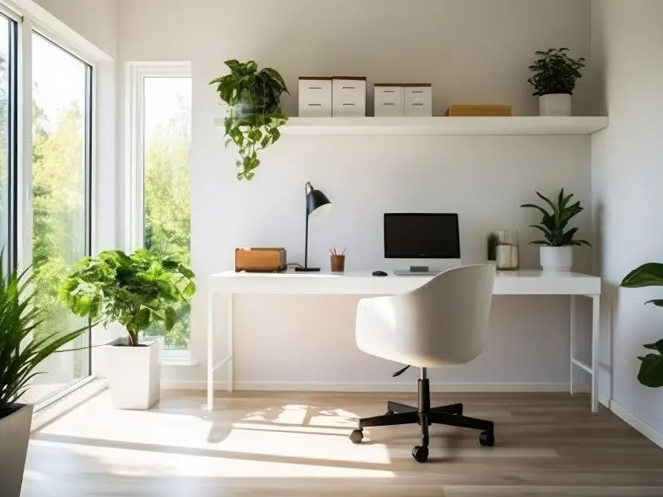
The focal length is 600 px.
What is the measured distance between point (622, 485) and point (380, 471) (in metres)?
0.94

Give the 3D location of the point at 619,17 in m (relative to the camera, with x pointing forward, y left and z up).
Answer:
(3.27, -1.58, 1.26)

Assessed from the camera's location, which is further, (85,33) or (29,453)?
(85,33)

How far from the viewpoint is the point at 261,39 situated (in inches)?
150

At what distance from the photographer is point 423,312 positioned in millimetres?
2554

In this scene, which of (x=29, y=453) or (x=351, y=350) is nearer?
(x=29, y=453)

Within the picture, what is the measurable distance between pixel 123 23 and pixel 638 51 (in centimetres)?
303

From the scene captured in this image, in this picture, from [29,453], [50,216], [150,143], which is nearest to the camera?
[29,453]

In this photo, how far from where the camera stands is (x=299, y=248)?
12.5 feet

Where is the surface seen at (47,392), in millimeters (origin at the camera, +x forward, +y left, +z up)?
(3286, 1534, -782)

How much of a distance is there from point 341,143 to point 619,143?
5.28ft

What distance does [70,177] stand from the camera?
11.8ft

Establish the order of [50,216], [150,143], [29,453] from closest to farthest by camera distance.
[29,453] → [50,216] → [150,143]

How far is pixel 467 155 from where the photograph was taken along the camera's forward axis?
377 cm

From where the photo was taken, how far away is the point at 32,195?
123 inches

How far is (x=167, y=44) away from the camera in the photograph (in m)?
3.85

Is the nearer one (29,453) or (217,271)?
(29,453)

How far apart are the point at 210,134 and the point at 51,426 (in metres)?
1.91

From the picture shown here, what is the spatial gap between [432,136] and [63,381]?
2.63 metres

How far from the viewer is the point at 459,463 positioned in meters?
2.56

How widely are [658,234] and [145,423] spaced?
2699 millimetres

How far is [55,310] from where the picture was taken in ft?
11.0

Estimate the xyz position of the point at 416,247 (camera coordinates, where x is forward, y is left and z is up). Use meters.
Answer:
(3.50, -0.49, 0.01)
